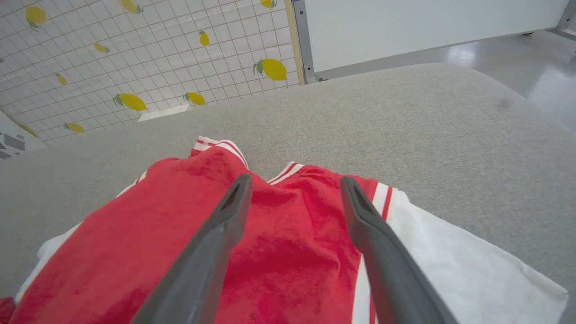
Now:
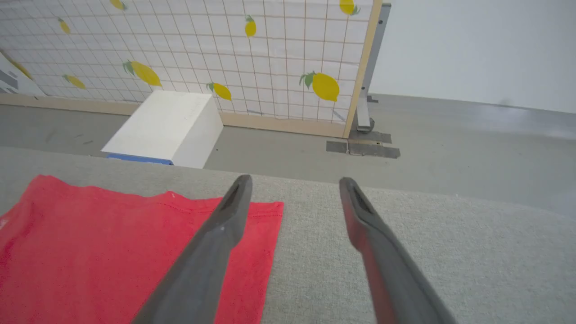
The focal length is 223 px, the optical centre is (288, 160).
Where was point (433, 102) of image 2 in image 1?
[368, 65]
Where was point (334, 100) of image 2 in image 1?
[284, 78]
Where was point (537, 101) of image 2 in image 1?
[448, 37]
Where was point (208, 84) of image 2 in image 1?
[184, 96]
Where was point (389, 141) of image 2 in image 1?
hidden
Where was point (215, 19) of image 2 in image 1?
[177, 39]
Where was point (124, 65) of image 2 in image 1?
[114, 99]
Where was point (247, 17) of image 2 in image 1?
[199, 31]
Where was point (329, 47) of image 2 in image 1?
[265, 36]
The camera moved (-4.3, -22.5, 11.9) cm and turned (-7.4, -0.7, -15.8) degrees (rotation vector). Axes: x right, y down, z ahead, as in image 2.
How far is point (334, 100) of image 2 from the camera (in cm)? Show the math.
In image 1: (284, 78)
Lens distortion: small
Without the rotation = (284, 78) rotated by (7.4, 0.7, 15.8) degrees = (314, 46)
Disparity in y = 46 - 100 = -54 px
Pixels from centre = 46 - 160 = -114 px
Depth = (focal length · move down - pixels from centre · move ahead) / disparity = (223 · (-22.5) - (-114) · 11.9) / (-54) = (-5017.5 - (-1356.6)) / (-54) = -3660.9 / (-54) = 67.8 cm
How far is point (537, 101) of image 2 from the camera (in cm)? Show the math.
In image 1: (448, 37)
Lens distortion: too large to triangulate
Depth by eye ≈ 73.5 cm
